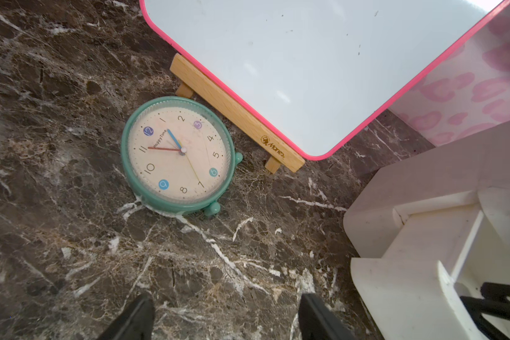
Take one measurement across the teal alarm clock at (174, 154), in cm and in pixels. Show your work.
Actual size ≈ 11.9 cm
Edge pixels: (123, 132), (231, 179)
Size in pixels = √((231 - 123)² + (179 - 132)²) = 118 px
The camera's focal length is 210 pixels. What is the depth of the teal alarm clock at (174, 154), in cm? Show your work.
Depth = focal length · actual size / size in pixels = 210 · 11.9 / 118 = 21.2 cm
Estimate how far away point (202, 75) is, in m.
0.232
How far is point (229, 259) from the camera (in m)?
0.250
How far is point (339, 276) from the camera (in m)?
0.304
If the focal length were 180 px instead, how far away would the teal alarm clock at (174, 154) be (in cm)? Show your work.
Depth = focal length · actual size / size in pixels = 180 · 11.9 / 118 = 18.2 cm
